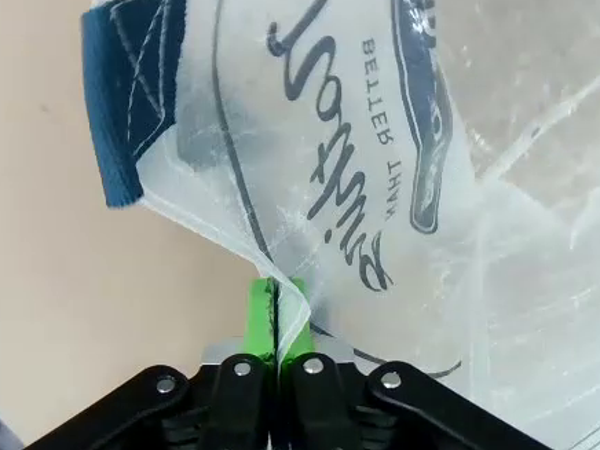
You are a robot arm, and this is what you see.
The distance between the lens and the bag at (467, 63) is 312mm.
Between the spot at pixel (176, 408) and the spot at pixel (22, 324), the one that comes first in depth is the spot at pixel (176, 408).
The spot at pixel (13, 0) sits 343mm from the camera.
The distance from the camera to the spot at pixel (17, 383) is 456mm.
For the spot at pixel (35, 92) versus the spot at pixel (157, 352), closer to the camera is the spot at pixel (35, 92).
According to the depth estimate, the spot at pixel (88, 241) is 398mm from the camera.
